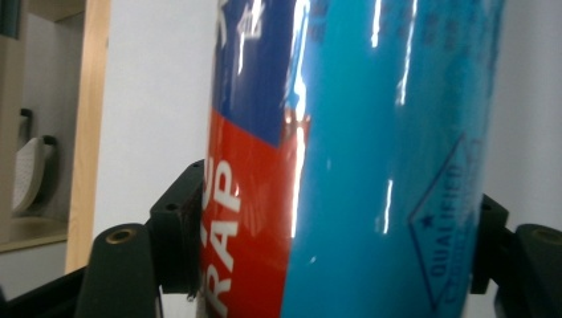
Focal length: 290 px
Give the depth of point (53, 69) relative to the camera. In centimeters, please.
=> 148.7 centimeters
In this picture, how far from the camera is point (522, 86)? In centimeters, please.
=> 17.0 centimeters
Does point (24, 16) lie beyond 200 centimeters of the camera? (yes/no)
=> no
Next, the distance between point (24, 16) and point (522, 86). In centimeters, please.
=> 149.4 centimeters
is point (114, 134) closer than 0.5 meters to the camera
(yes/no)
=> yes
